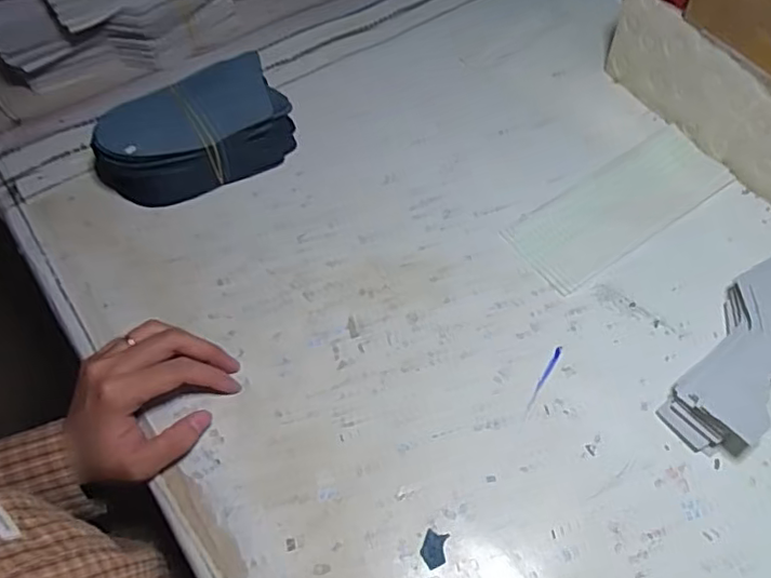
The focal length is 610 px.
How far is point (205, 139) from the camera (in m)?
0.465
